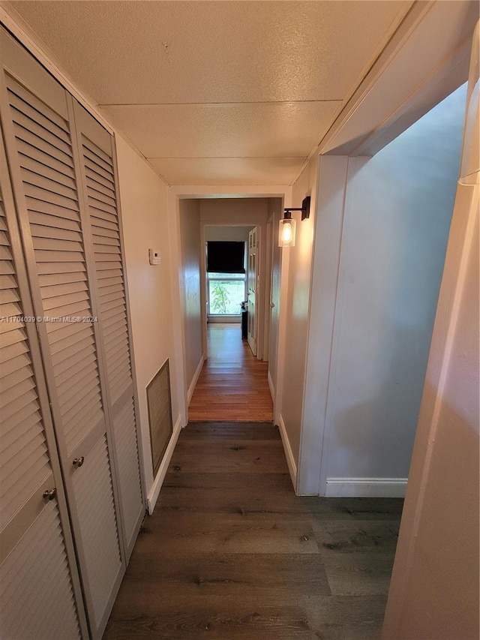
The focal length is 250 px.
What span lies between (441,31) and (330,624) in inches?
85.6

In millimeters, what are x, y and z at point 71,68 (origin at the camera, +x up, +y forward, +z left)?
(788, 791, 528)

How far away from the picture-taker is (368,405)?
5.38ft

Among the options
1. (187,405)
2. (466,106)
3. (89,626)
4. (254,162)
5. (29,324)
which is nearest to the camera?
(466,106)

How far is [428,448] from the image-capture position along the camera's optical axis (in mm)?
732

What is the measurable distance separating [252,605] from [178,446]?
125 cm

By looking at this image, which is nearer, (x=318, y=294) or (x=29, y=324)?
(x=29, y=324)

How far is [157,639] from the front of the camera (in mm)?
1112

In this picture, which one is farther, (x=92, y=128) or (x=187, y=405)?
(x=187, y=405)

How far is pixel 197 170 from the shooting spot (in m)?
1.73

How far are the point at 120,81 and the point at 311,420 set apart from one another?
189cm

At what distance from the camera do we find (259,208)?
353 cm

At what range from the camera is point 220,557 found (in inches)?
56.2

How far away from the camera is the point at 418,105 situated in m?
0.87

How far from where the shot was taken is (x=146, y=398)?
161 cm

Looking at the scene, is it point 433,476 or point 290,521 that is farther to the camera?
point 290,521

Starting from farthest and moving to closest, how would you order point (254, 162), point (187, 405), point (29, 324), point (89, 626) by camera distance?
point (187, 405)
point (254, 162)
point (89, 626)
point (29, 324)

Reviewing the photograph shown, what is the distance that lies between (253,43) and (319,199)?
79 cm

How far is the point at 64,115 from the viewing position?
2.72ft

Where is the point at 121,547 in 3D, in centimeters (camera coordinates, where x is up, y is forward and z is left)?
(-116, 128, 60)

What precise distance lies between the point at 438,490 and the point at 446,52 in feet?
3.84

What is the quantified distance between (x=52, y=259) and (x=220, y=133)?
3.05 feet

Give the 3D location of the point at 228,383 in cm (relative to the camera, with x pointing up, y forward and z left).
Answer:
(-86, 344, 16)
